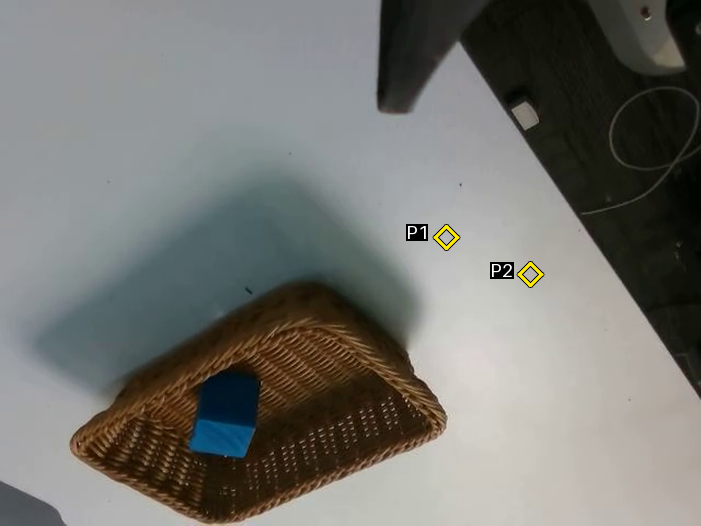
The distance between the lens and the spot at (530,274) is 53.5 cm.
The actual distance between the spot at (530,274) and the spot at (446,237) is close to 8.1 cm.
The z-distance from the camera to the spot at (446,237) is 50.9 cm.
